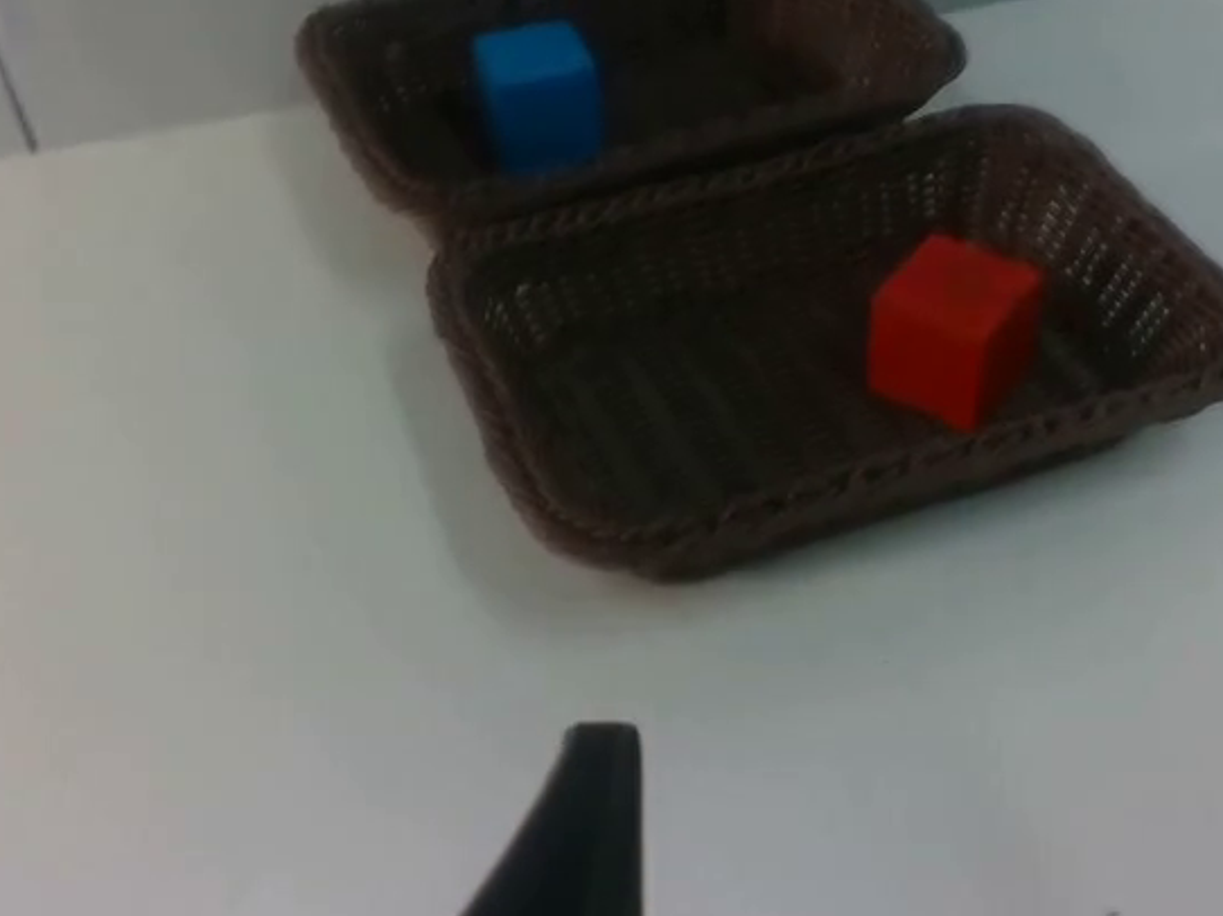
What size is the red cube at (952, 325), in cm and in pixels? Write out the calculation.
Actual size: about 6.9 cm
Opposite edges: (915, 409), (986, 248)
Apparent size = sqrt((986 - 915)^2 + (409 - 248)^2) = 176 px
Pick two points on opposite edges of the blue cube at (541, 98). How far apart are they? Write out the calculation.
Actual size: about 5.8 cm
Opposite edges: (480, 110), (600, 87)
Apparent size = sqrt((600 - 480)^2 + (110 - 87)^2) = 122 px
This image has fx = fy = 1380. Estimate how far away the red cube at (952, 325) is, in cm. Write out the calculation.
Distance = focal length * actual size / apparent size = 1380 * 6.9 / 176 = 54.1 cm
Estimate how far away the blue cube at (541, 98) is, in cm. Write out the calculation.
Distance = focal length * actual size / apparent size = 1380 * 5.8 / 122 = 65.6 cm
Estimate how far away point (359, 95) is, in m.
0.685
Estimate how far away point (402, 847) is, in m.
0.448
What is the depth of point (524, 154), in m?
0.669
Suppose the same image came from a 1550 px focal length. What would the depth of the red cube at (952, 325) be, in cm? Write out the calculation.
Distance = focal length * actual size / apparent size = 1550 * 6.9 / 176 = 60.8 cm
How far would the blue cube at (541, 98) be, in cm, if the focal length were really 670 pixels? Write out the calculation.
Distance = focal length * actual size / apparent size = 670 * 5.8 / 122 = 31.9 cm
